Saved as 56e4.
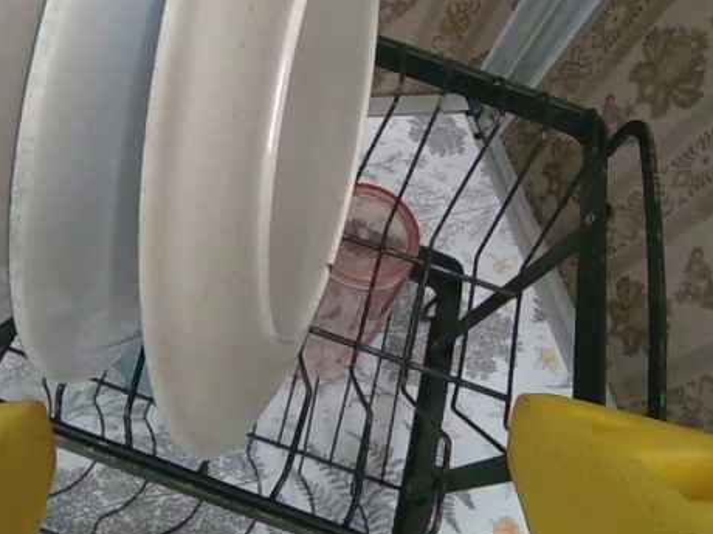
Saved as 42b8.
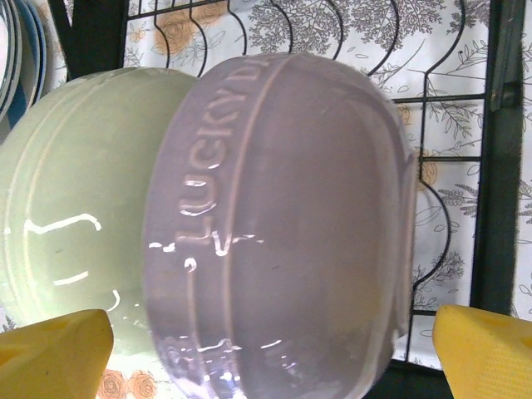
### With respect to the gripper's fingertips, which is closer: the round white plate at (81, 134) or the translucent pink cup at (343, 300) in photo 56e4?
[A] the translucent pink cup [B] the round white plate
[B] the round white plate

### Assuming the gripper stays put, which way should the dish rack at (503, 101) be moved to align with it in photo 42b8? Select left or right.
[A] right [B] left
[B] left

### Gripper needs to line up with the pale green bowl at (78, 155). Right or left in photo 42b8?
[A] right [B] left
[B] left

